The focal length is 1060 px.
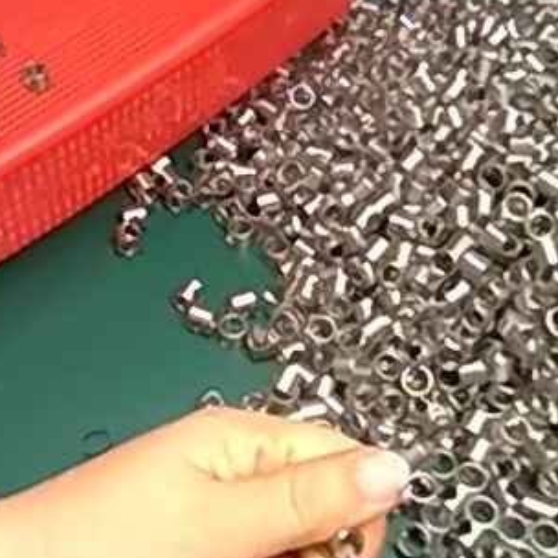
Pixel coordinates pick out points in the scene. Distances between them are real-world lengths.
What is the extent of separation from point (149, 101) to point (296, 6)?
0.102 metres

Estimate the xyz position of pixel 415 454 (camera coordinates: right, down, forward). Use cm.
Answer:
(4.3, 5.4, 34.1)

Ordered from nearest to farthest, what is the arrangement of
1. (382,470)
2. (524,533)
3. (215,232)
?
(382,470), (524,533), (215,232)

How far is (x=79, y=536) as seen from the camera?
254 millimetres

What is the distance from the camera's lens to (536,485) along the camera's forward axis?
33.9 cm

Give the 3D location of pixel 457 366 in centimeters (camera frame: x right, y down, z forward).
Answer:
(5.8, 2.8, 35.2)

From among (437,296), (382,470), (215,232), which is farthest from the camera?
(215,232)

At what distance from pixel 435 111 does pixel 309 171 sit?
0.176ft

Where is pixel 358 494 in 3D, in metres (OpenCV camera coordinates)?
(0.019, 0.052, 0.262)

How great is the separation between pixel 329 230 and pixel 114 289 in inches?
3.22

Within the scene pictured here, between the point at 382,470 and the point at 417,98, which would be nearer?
the point at 382,470

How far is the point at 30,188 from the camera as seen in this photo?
0.367m

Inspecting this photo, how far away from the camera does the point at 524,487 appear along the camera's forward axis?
339mm

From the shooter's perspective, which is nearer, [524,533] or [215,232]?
[524,533]

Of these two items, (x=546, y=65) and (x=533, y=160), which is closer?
(x=533, y=160)

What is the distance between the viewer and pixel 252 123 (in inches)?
16.97

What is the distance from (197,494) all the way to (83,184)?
0.551ft

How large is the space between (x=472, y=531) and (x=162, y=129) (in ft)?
0.608

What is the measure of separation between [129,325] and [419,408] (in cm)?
10.7

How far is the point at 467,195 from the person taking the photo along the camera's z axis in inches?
14.56

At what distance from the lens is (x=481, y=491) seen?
1.107 feet

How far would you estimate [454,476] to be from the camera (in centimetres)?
34.0

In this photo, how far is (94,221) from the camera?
403mm
